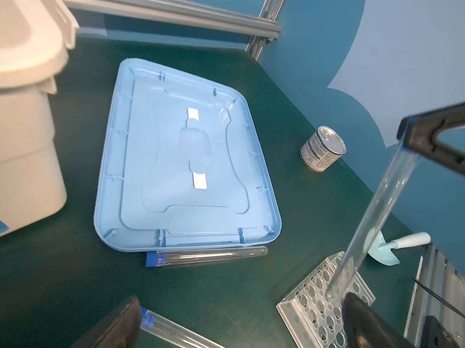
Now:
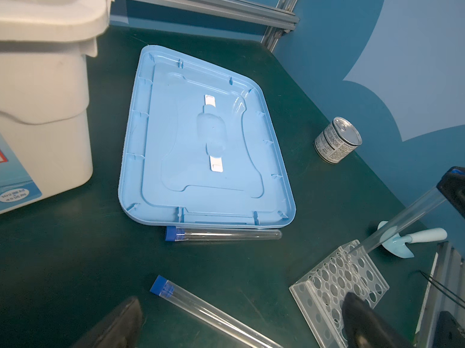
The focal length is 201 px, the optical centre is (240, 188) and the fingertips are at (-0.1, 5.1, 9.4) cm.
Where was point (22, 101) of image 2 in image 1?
out of view
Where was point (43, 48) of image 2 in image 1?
out of view
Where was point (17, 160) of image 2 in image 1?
out of view
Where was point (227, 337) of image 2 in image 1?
out of view
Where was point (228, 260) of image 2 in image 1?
[213, 282]
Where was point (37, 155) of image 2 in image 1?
out of view
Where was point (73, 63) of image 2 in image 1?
[30, 101]
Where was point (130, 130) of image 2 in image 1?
[108, 150]
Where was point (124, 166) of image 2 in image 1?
[101, 189]
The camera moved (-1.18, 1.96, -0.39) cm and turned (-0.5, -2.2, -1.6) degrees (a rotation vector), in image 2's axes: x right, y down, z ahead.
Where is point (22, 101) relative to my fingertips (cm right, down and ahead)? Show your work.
Same point in image 1: out of view, so can't triangulate
Depth by eye: about 11.4 cm
Right of the camera: about -12.3 cm
Down from the camera: about -4.7 cm
Offset = (right, down, depth) - fingertips = (-12.3, -4.7, 11.4) - (-0.1, 5.1, 9.4) = (-12.2, -9.8, 2.0) cm
Between the fingers? no
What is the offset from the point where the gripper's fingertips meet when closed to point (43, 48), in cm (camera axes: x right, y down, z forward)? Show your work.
Same point in image 1: out of view, so can't triangulate
Depth by eye: about 10.2 cm
Right of the camera: about -9.9 cm
Down from the camera: about -6.7 cm
Offset = (right, down, depth) - fingertips = (-9.9, -6.7, 10.2) - (-0.1, 5.1, 9.4) = (-9.8, -11.8, 0.8) cm
Between the fingers? no
